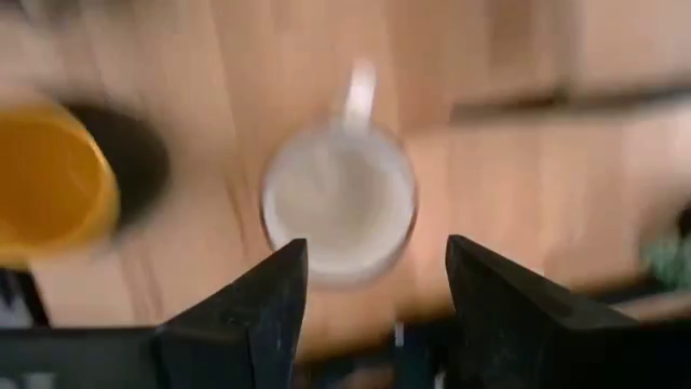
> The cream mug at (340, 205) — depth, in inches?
About 7.7 in from the camera.
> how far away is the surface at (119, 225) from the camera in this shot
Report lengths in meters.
Close to 0.291 m.
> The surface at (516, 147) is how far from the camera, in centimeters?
It's about 33.2 cm away.
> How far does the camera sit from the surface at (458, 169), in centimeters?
Depth: 32.6 cm.
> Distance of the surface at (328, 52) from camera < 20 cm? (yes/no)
No
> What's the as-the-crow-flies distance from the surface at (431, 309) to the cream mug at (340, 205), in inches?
The distance is about 8.3 in.
